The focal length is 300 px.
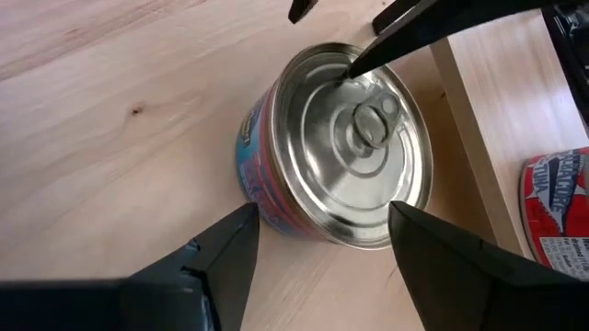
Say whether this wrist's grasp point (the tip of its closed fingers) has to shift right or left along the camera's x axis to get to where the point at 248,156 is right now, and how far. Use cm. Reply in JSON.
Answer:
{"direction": "left", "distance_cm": 2.8}

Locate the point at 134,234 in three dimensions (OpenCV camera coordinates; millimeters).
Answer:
(-58, 26, 110)

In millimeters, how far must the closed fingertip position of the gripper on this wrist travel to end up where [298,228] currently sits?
13

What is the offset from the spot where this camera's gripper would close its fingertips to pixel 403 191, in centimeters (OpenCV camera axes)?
(3.6, -0.8, 1.6)

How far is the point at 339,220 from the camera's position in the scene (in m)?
0.11

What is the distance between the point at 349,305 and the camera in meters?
0.15

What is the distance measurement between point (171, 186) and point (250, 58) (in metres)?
0.08

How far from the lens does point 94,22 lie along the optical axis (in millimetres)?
118

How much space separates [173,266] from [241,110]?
0.312ft

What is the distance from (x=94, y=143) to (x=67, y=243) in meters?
0.04

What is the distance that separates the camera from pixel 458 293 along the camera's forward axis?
68 mm

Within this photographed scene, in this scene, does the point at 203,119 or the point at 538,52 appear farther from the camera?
the point at 538,52

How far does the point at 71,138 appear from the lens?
4.16 inches

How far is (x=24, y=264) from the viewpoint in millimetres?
92

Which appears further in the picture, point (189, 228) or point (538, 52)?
point (538, 52)

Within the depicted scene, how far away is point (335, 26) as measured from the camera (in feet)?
0.64

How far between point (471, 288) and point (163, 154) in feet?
0.37

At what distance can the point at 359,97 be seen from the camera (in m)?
0.12

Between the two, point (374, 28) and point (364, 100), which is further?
point (374, 28)

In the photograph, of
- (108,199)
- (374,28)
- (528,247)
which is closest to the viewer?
(108,199)

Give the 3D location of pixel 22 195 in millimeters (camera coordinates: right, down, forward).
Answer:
(-87, 10, 96)

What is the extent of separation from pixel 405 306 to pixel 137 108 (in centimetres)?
17.5

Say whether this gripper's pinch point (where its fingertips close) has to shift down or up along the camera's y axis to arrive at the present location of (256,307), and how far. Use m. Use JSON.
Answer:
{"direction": "down", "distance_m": 0.042}

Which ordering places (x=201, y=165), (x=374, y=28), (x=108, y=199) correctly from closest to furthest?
(x=108, y=199)
(x=201, y=165)
(x=374, y=28)

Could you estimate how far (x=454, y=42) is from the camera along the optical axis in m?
0.18

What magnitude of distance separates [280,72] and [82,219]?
113 millimetres

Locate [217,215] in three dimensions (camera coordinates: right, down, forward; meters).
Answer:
(-0.032, 0.021, 0.127)
